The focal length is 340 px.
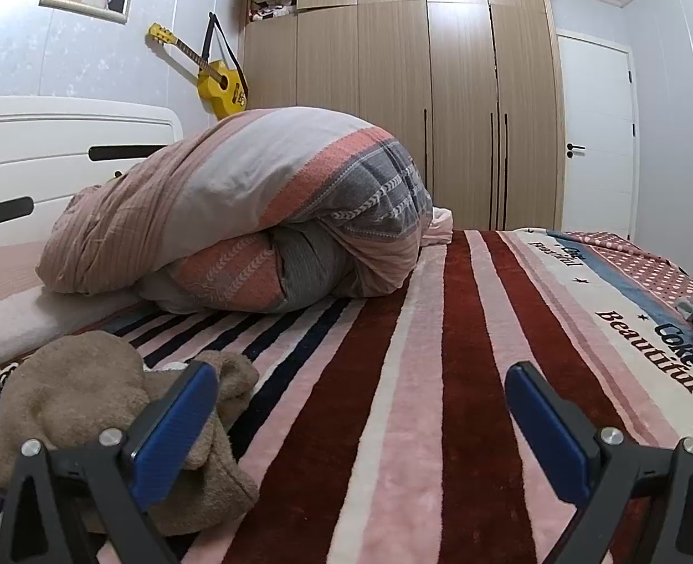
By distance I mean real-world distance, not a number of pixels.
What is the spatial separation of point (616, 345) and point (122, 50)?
185.2 cm

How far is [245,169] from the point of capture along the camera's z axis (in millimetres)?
449

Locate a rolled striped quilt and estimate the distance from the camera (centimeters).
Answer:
(253, 212), 46.2 centimeters

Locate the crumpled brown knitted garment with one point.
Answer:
(87, 412)

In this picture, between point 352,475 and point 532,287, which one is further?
point 532,287

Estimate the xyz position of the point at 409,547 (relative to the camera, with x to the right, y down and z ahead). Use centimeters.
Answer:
(4.0, 18.3, 17.8)

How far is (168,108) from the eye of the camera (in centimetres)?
127.5

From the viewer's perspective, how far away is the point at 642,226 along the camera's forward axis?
1.964 metres

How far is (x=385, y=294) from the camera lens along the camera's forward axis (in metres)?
0.631

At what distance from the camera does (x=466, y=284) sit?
26.57 inches

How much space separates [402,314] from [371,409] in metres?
0.245

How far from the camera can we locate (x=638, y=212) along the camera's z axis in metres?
1.999

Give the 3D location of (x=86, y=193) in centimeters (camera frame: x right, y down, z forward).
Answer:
(-62.3, -19.9, 61.6)

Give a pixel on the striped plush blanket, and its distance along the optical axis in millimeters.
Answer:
[420,390], 355 millimeters

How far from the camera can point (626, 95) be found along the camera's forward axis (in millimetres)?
1733

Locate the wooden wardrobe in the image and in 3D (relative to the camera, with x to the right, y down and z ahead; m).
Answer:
(420, 85), at (0.418, -1.135, 1.701)

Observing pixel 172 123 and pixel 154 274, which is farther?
pixel 172 123

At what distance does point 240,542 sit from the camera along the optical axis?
181mm

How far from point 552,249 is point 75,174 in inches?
61.51

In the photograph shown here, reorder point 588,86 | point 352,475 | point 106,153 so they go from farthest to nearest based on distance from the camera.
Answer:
point 588,86, point 106,153, point 352,475

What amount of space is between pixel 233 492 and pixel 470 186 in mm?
1956
